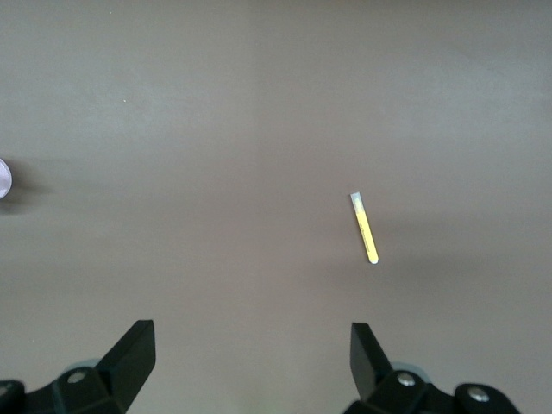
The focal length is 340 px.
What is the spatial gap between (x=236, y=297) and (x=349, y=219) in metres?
0.248

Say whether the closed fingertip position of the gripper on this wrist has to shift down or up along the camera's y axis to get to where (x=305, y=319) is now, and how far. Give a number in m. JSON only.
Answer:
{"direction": "down", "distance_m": 0.148}

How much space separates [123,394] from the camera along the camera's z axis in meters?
0.120

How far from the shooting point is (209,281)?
1.981ft

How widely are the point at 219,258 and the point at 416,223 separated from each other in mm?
358

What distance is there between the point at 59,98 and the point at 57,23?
11.4 centimetres

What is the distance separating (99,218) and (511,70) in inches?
29.45

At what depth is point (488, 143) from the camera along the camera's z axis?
22.69 inches

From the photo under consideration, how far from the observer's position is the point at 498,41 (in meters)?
0.548

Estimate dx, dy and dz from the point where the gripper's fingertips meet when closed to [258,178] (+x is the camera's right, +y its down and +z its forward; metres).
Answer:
(-0.023, -0.110, 0.411)

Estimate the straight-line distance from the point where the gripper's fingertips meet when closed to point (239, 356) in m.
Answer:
0.521

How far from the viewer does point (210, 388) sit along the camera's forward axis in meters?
0.640

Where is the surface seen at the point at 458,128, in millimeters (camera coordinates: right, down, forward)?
(310, -138, 570)

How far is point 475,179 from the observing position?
58.7 centimetres

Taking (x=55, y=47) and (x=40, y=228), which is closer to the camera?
(x=55, y=47)

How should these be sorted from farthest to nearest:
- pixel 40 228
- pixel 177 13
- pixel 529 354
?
pixel 529 354, pixel 40 228, pixel 177 13

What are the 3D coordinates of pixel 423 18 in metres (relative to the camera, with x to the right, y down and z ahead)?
(0.237, -0.309, 0.538)

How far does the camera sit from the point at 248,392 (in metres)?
0.644

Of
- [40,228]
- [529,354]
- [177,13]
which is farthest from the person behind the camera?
[529,354]

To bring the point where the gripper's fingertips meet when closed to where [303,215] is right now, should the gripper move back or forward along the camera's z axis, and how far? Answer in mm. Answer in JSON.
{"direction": "forward", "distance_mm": 424}

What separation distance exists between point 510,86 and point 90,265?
793 mm

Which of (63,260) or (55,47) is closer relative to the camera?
(55,47)

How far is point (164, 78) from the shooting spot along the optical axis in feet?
1.779

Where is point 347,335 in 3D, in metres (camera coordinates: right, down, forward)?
(0.130, 0.242, 0.630)

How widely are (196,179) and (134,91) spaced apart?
0.571 feet

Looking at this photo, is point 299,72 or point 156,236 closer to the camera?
point 299,72

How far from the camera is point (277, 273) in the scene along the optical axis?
0.605 metres
